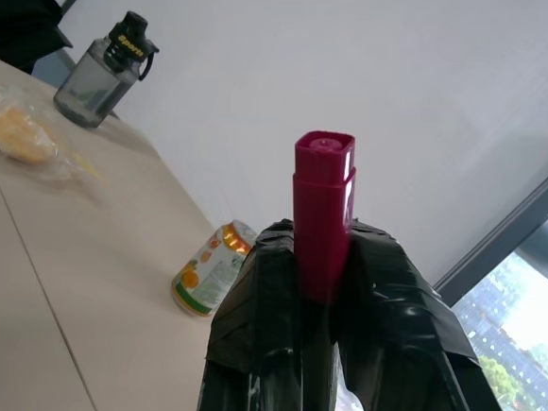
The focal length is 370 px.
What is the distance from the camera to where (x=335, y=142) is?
66 millimetres

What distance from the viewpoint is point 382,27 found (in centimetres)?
76.2

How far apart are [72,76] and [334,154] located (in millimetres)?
658

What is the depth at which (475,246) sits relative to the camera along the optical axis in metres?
0.65

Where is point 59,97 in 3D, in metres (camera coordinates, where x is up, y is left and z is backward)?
(0.174, 0.347, -0.597)

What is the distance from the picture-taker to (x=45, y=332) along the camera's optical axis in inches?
9.92

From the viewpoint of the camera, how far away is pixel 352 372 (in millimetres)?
71

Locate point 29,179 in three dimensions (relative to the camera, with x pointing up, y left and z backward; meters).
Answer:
(0.027, 0.250, -0.379)

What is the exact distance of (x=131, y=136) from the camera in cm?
74.0

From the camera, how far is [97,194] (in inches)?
17.47

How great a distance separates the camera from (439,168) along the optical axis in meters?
0.68

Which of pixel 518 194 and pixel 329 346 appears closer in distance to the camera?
pixel 329 346

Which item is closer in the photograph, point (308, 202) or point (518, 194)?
point (308, 202)

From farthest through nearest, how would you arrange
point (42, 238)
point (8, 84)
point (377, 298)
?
point (8, 84), point (42, 238), point (377, 298)

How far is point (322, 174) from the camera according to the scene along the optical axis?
6.4 cm

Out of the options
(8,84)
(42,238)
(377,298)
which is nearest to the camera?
(377,298)

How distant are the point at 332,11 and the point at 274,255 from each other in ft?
2.77

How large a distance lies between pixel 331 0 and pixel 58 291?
774mm

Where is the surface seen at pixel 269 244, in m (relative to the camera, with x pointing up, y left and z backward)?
(-0.008, 0.001, -0.077)

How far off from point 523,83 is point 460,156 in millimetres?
166

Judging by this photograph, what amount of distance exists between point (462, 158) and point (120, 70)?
604 millimetres

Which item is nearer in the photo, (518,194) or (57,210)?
(57,210)

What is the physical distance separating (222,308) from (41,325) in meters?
0.25
